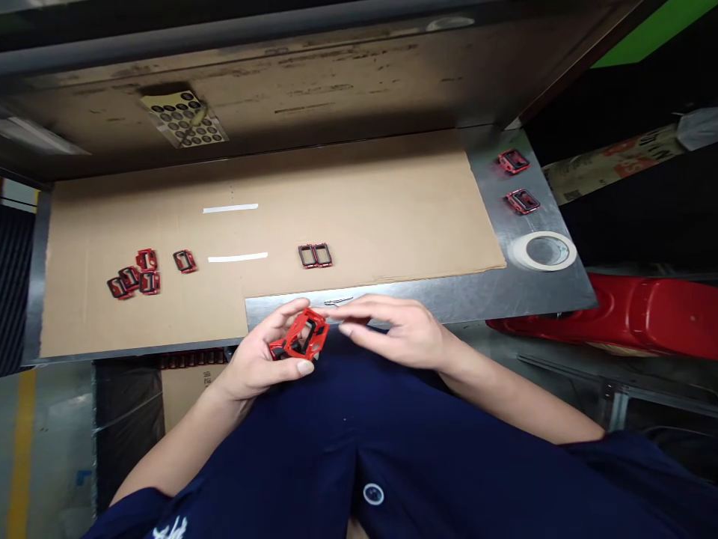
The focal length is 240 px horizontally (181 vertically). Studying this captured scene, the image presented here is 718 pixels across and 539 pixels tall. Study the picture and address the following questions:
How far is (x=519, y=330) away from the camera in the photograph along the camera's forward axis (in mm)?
1317

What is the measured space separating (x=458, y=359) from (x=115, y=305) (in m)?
0.65

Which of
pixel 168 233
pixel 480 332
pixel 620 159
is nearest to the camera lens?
pixel 168 233

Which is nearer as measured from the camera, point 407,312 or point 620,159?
point 407,312

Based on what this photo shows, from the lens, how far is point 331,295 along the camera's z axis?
19.18 inches

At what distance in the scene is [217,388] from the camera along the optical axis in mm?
215

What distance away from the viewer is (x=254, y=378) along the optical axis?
195 mm

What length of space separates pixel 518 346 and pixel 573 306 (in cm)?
100.2

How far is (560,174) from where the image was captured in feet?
4.19

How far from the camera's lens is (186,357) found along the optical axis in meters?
0.75

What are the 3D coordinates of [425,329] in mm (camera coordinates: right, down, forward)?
(56, 70, 231)

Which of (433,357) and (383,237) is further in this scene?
(383,237)

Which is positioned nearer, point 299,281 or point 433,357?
point 433,357

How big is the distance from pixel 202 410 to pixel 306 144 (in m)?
0.66

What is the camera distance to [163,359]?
733mm

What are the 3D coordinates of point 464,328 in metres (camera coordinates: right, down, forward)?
(0.543, 0.418, 1.434)

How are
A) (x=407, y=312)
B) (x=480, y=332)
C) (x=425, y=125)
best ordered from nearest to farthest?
(x=407, y=312), (x=425, y=125), (x=480, y=332)

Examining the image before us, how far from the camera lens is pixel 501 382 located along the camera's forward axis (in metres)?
0.27

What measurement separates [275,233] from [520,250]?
51.6 centimetres

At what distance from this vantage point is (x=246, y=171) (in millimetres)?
507

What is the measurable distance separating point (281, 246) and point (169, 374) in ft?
2.57

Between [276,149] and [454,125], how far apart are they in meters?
0.41

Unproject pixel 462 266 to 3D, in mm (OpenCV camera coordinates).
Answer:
(207, -9, 547)
